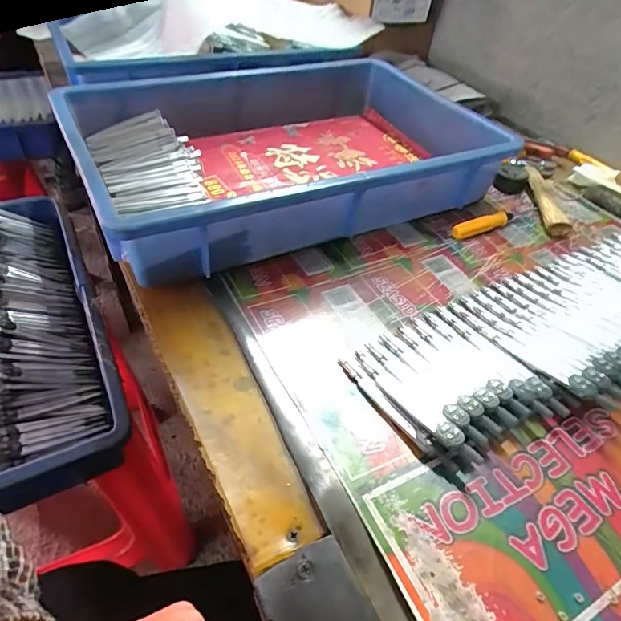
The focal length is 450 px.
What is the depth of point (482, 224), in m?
0.474
